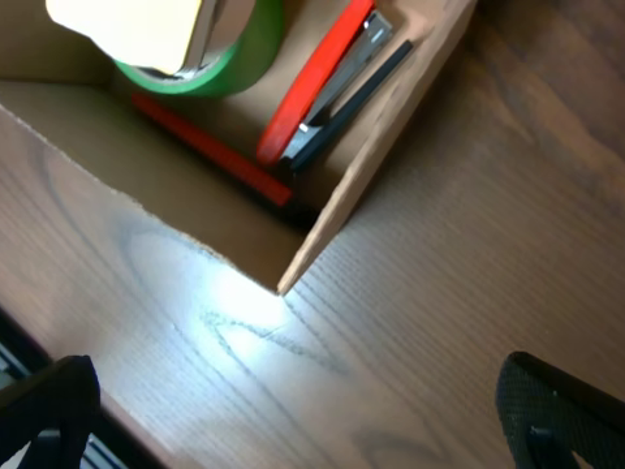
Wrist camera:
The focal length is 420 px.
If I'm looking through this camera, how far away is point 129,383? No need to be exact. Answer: 0.35 metres
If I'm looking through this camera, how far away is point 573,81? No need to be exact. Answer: 0.21 metres
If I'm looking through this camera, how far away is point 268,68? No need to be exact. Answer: 0.25 metres
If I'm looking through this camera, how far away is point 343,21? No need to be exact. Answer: 0.22 metres
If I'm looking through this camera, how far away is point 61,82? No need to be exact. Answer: 0.25 metres
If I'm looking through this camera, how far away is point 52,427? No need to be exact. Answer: 0.08 metres
